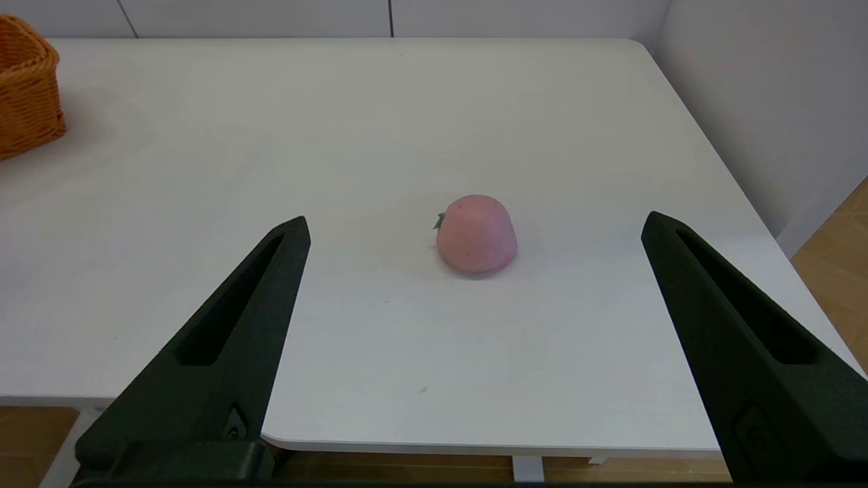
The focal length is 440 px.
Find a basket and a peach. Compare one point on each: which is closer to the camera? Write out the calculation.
Basket: pixel (27, 88), depth ≈ 42.5 cm
Peach: pixel (475, 234), depth ≈ 31.6 cm
Depths: 31.6 < 42.5
Answer: peach
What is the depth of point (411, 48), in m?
0.634
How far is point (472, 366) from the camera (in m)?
0.284
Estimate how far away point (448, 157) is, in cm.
44.5
